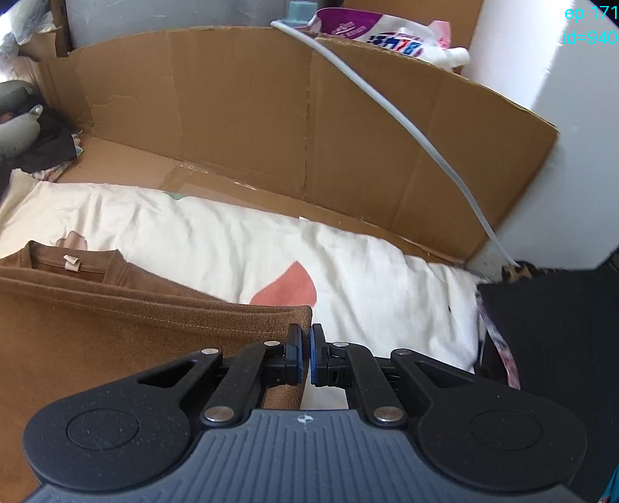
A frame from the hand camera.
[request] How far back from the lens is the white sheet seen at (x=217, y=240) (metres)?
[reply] approximately 0.299 m
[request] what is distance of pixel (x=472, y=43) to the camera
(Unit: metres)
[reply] approximately 0.346 m
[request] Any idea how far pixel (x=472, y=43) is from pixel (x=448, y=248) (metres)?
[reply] approximately 0.416 m
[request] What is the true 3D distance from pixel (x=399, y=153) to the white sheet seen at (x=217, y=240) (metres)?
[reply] approximately 0.208 m
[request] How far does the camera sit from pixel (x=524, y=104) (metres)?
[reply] approximately 0.177 m
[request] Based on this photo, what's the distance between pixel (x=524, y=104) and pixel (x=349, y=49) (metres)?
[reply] approximately 0.168 m
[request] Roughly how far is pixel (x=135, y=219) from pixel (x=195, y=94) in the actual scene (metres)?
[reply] approximately 0.170 m
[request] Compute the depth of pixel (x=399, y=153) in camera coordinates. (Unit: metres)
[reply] approximately 0.251 m
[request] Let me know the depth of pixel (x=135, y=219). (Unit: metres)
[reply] approximately 0.306 m
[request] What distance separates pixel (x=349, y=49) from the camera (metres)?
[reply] approximately 0.184 m
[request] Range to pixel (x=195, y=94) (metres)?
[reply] approximately 0.287 m
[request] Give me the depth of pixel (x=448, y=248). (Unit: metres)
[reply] approximately 0.319 m
